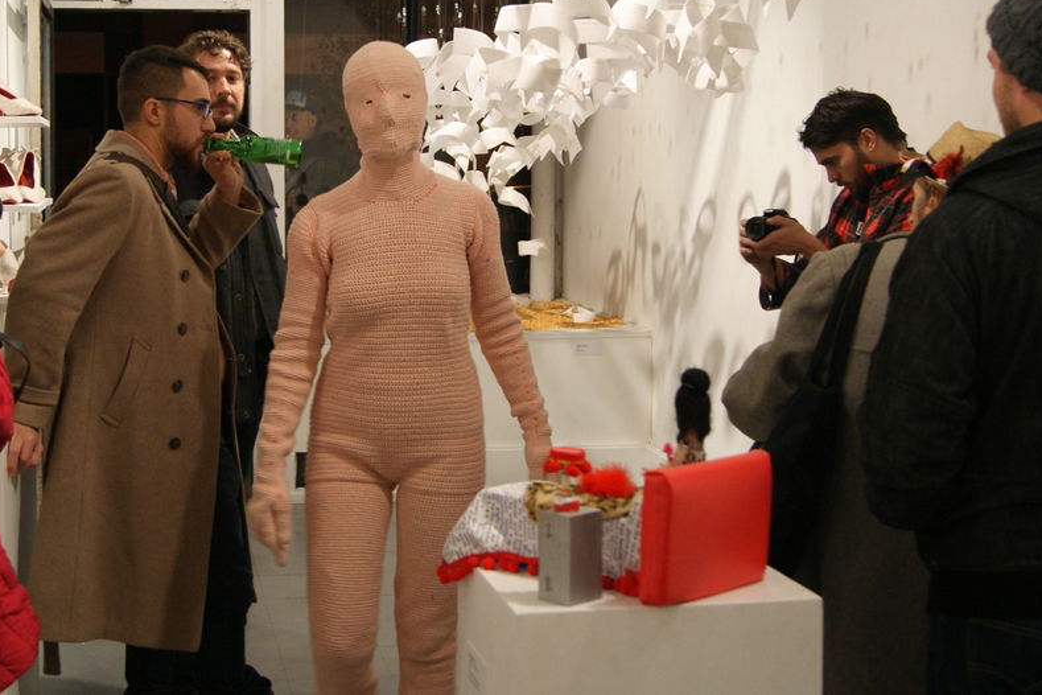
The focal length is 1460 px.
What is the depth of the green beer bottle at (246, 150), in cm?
336.0
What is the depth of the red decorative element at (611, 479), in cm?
236.0
